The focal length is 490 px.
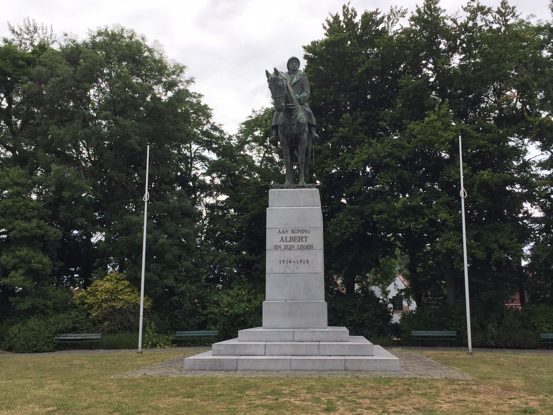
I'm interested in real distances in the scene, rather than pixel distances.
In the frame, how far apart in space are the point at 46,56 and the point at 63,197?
7.27 m

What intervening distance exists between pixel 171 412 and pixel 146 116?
21.9 meters

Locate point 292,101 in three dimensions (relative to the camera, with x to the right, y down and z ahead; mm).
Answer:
(468, -3081, 14359)

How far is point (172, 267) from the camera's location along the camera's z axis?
25.0 metres

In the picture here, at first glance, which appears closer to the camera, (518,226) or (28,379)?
(28,379)

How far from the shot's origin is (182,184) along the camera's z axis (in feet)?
101

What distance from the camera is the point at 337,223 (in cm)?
2345

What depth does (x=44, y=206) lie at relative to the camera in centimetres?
2477

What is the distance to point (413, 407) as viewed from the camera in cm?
743

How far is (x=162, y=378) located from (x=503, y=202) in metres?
18.8

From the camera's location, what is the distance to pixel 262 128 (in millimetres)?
29656

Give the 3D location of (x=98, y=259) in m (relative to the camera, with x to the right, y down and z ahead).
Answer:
(-9.59, 2.83, 26.52)

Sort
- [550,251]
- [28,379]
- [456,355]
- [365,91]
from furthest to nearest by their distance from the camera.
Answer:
[365,91], [550,251], [456,355], [28,379]

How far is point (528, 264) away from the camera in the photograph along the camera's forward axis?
2309 centimetres

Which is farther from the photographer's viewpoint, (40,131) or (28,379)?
(40,131)

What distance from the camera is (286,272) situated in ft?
45.2

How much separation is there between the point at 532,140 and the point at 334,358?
1786 centimetres

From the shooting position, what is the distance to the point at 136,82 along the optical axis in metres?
26.1

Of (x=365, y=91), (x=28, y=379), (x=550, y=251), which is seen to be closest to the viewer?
(x=28, y=379)

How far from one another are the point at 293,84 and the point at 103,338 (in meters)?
14.1

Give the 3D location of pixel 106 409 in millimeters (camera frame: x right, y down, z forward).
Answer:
(-2548, 3028, 7359)

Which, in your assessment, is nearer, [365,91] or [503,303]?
[503,303]

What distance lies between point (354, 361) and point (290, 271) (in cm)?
346
